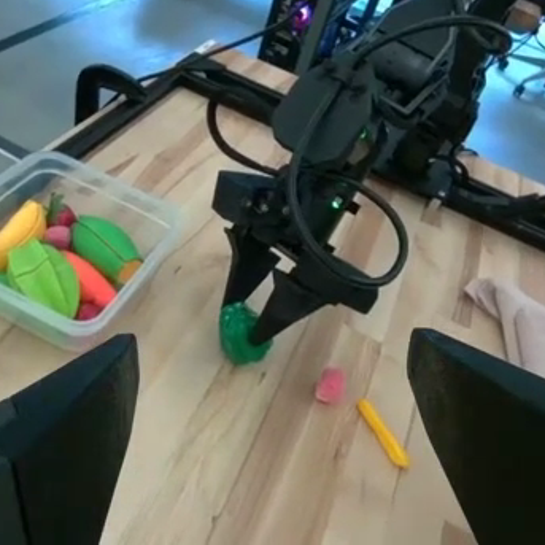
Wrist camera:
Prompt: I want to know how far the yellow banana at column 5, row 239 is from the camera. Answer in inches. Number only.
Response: 18.2

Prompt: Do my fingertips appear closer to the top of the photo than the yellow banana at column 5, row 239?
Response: no

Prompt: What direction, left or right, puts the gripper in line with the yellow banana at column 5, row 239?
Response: left

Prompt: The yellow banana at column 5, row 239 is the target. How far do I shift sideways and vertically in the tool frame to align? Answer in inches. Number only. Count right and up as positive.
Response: [-8.2, -3.2]

